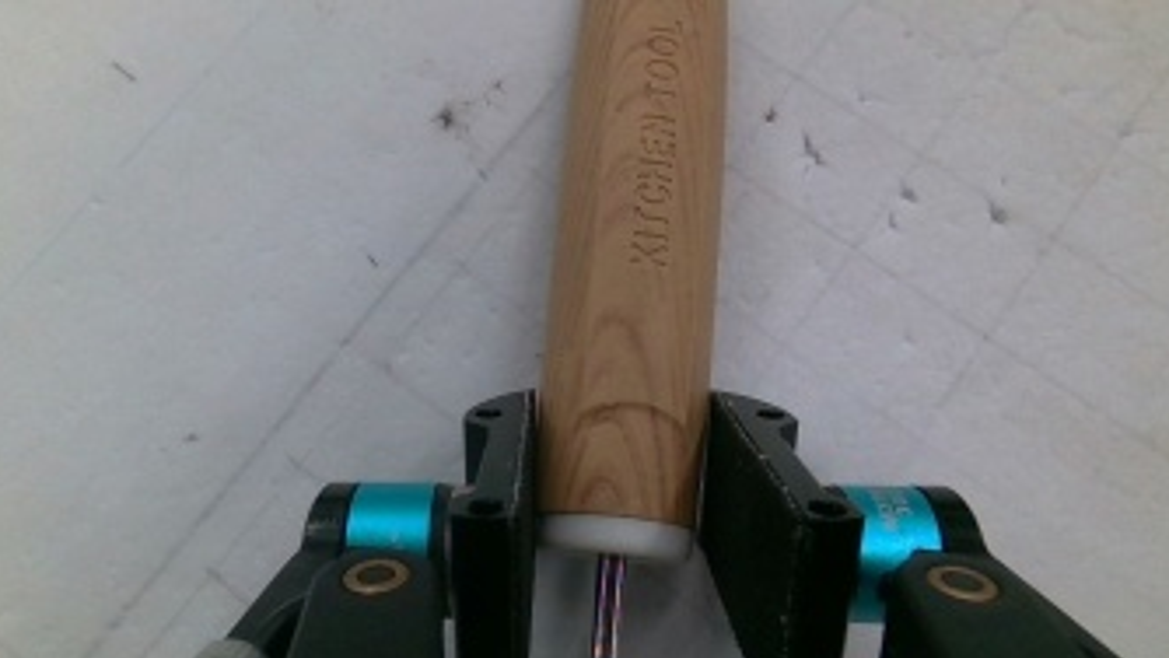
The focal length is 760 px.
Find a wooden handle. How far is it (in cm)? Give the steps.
Position in the image: (624, 390)
Edge pixels: (559, 254), (716, 267)
Apparent span = sqrt((716 - 559)^2 + (267 - 254)^2) = 158 px
True span: about 1.9 cm
Distance = focal length * true span / apparent span = 760 * 1.9 / 158 = 9.1 cm
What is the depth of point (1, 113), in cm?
12.8
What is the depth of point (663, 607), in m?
0.109
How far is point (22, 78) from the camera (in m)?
0.129
